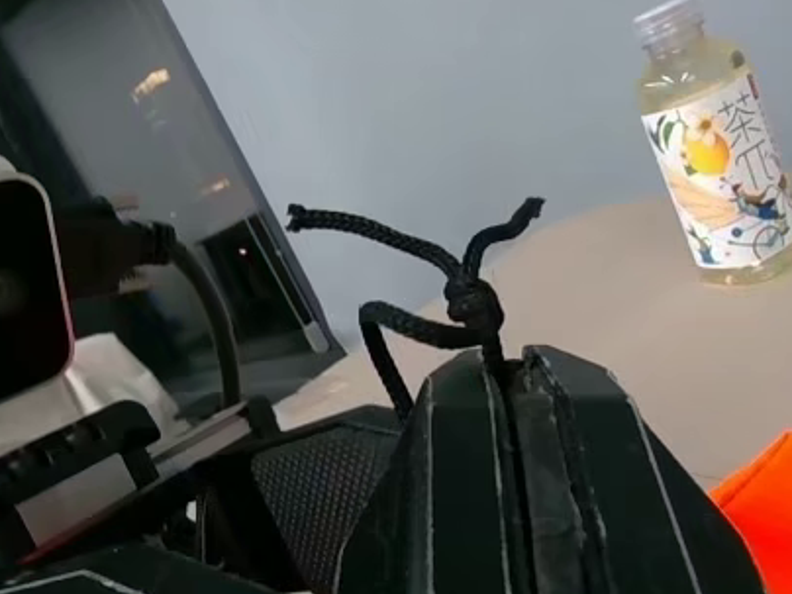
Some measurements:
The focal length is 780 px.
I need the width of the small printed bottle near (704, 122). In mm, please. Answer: 64
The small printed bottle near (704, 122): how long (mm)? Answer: 172
